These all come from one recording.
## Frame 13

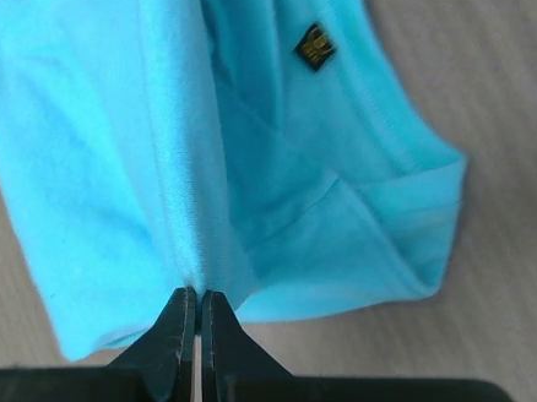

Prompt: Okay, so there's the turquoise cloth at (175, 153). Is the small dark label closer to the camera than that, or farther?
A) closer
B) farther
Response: B)

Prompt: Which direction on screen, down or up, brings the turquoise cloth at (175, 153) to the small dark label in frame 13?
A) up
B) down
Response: A)

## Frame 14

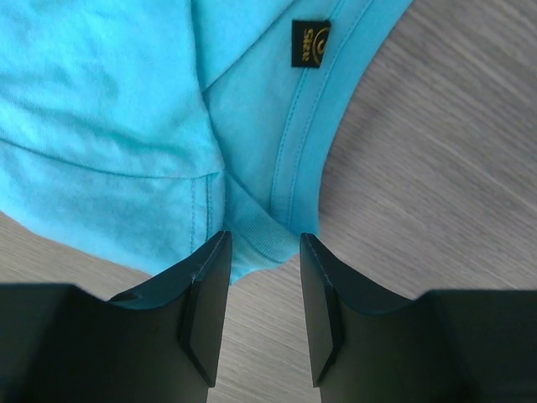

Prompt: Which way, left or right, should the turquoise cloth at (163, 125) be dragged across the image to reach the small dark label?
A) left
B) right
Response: B)

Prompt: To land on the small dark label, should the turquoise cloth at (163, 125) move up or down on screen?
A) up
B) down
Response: A)

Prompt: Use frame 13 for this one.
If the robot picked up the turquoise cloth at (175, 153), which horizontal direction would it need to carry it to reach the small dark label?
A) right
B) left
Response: A)

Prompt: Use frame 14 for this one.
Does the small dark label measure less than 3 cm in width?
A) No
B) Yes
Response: B)

